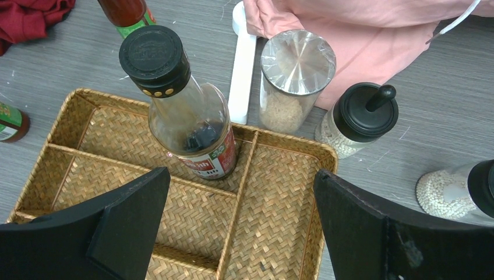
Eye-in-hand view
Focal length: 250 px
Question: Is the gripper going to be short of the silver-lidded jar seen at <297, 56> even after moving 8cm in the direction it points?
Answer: Yep.

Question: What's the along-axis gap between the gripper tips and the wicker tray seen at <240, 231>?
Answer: Still 4.1cm.

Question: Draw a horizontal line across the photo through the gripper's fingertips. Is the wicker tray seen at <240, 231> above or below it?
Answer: In the photo, the wicker tray seen at <240, 231> is below the gripper's fingertips.

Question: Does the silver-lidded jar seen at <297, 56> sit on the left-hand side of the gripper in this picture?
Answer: Nope.

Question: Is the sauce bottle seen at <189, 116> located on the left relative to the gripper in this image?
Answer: Yep.

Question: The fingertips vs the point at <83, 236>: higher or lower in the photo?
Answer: In the photo, the fingertips appear higher than the point at <83, 236>.

